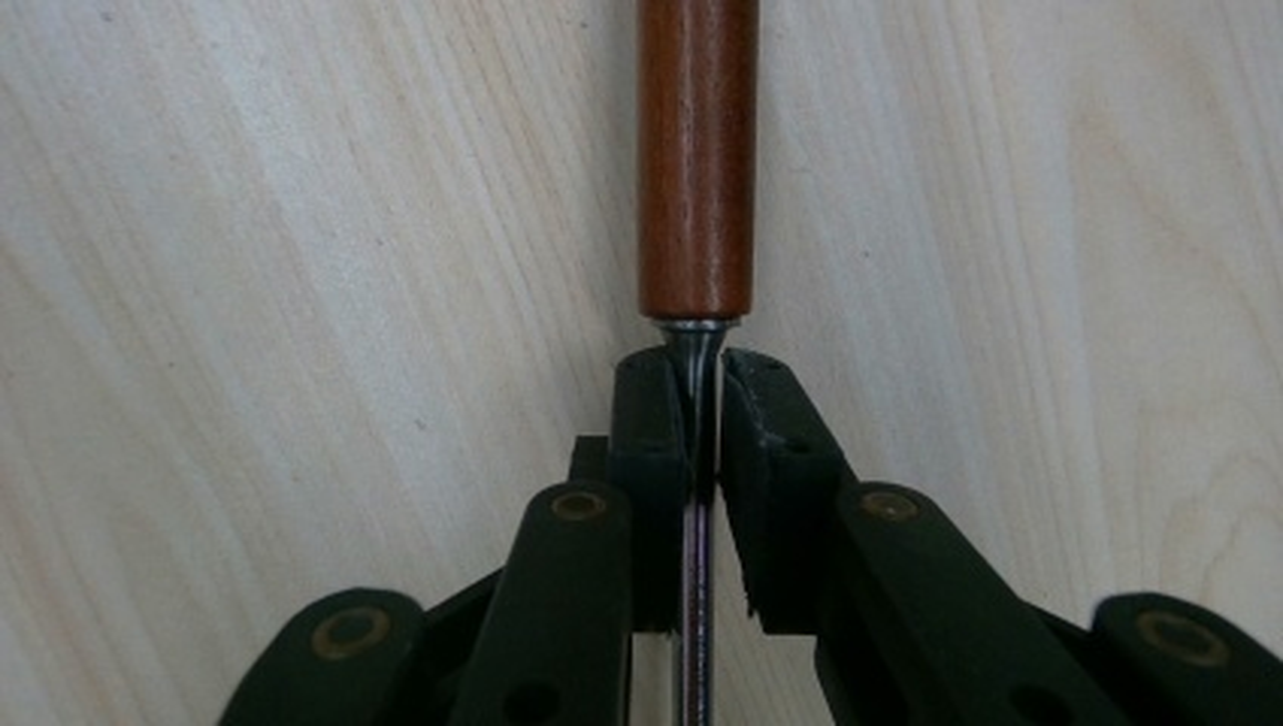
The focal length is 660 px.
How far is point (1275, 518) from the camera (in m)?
0.132
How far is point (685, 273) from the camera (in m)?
0.084
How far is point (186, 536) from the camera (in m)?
0.110
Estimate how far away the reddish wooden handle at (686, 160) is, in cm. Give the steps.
True span ≈ 1.4 cm
Edge pixels: (639, 160), (751, 160)
Span in pixels = 751 − 639 = 112 px
Depth = focal length × true span / span in pixels = 660 × 1.4 / 112 = 8.2 cm
